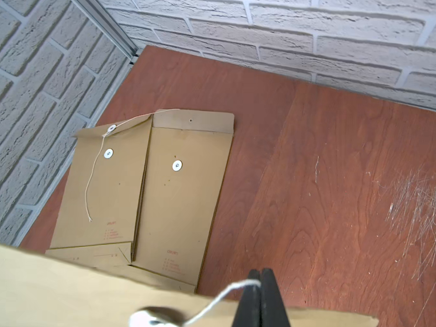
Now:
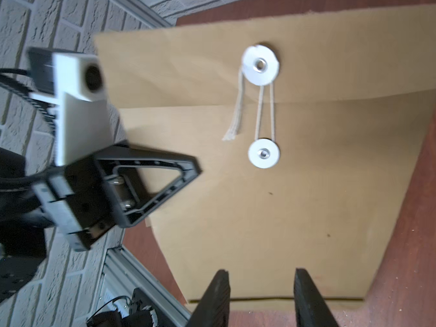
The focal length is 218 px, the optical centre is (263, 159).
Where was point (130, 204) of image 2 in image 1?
moved
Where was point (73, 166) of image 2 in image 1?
moved
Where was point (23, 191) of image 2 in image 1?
moved
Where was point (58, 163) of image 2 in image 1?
moved
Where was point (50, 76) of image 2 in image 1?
moved
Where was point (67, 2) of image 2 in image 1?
out of view
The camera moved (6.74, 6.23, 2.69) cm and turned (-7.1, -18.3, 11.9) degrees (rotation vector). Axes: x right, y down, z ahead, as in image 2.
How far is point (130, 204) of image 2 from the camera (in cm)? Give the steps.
Same point in image 1: it moved, so can't triangulate
Depth ≈ 19.7 cm
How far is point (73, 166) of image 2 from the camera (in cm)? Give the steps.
Same point in image 1: it moved, so can't triangulate
Depth ≈ 17.8 cm
